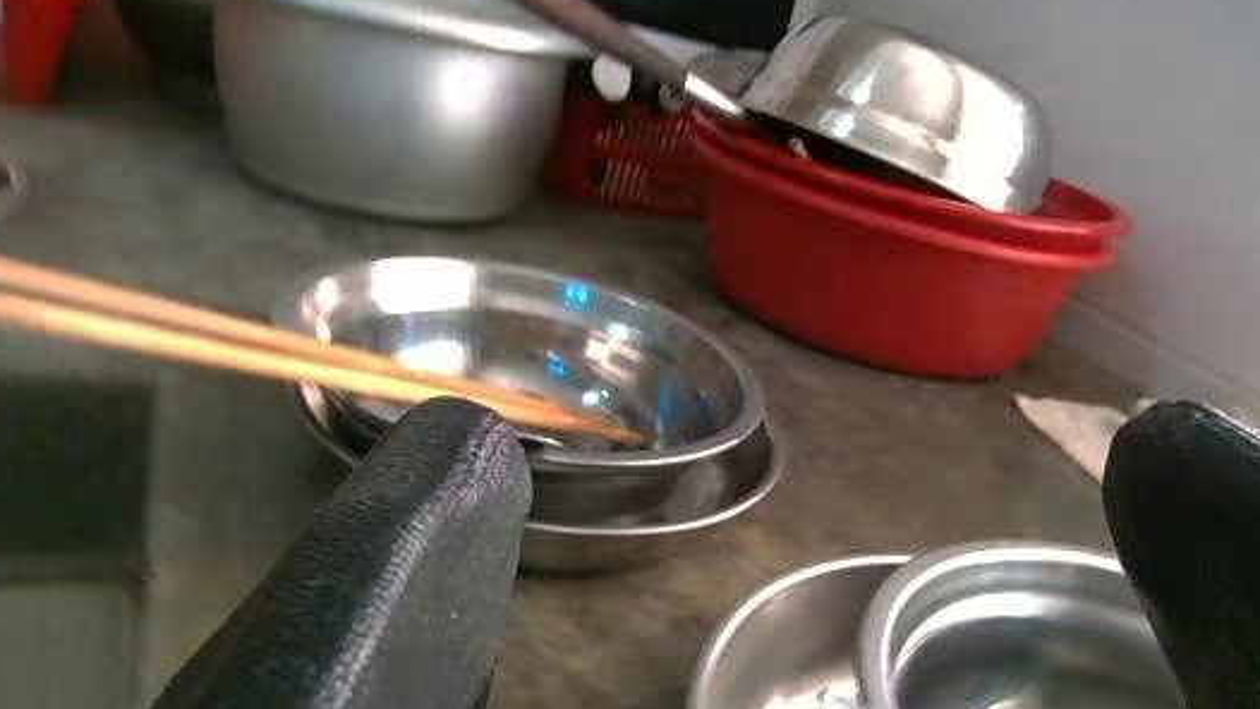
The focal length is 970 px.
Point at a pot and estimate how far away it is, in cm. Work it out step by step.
Location: (379, 82)
Opposite edges: (214, 61), (560, 113)
Apparent span = sqrt((560 - 214)^2 + (113 - 61)^2) = 350 px
Physical span: about 19.1 cm
Depth = focal length * physical span / apparent span = 970 * 19.1 / 350 = 52.9 cm
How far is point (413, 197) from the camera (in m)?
0.55
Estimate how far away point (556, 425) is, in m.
0.32
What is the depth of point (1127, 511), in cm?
9.7
